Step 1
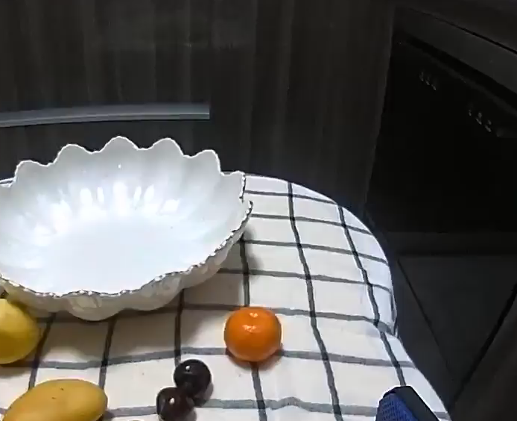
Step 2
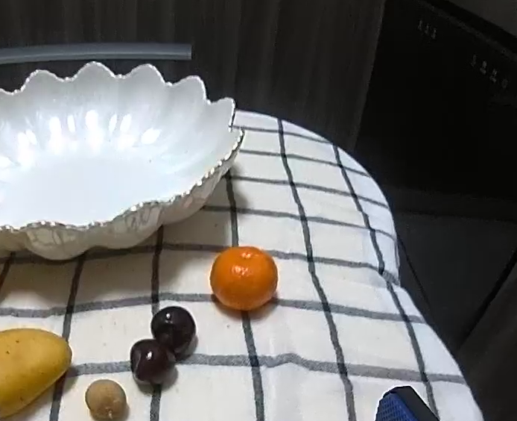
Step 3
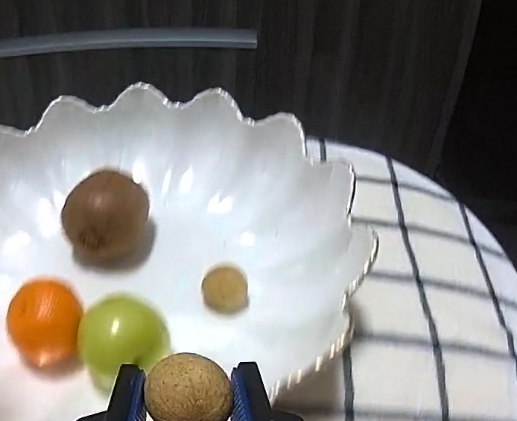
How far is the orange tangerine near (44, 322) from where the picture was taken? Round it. 0.21 m
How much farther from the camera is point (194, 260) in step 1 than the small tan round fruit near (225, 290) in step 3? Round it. 0.19 m
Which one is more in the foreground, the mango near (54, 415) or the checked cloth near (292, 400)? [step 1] The mango
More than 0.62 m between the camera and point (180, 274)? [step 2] Nope
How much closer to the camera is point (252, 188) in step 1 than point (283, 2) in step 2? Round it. 0.31 m
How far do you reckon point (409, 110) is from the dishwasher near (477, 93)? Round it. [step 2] 0.23 m
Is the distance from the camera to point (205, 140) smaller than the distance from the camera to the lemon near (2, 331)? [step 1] Nope
